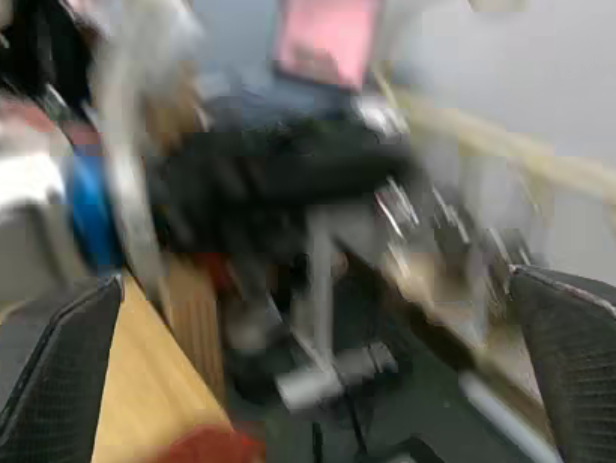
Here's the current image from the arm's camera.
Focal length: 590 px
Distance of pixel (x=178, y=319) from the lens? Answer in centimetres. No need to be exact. 55 centimetres.
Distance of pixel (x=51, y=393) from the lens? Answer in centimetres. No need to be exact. 7 centimetres.
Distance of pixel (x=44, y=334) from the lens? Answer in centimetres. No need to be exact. 7 centimetres.
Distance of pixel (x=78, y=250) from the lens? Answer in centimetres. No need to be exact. 20 centimetres.
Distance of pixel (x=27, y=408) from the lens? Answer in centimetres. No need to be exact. 6 centimetres.
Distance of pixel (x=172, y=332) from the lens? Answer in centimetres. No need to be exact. 55 centimetres.
